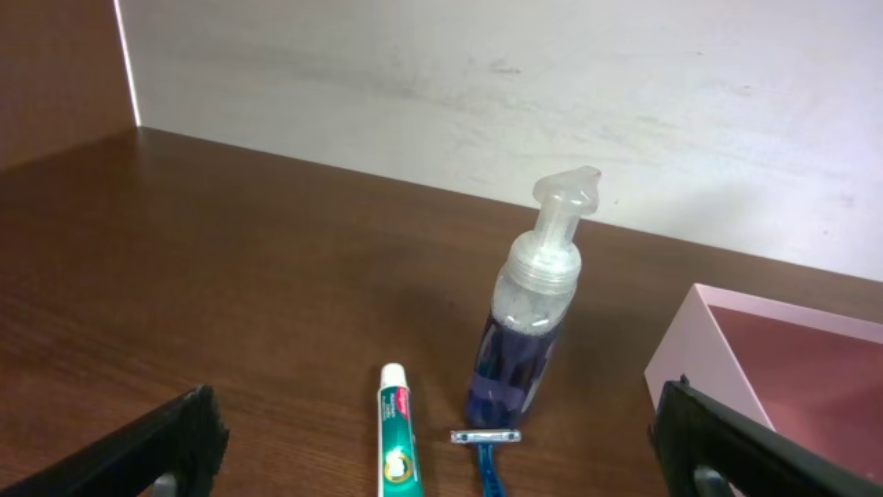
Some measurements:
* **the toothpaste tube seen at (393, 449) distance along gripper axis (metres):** 0.110
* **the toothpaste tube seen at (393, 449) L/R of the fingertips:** left
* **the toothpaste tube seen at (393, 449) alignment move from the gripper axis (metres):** left: 0.028 / down: 0.144
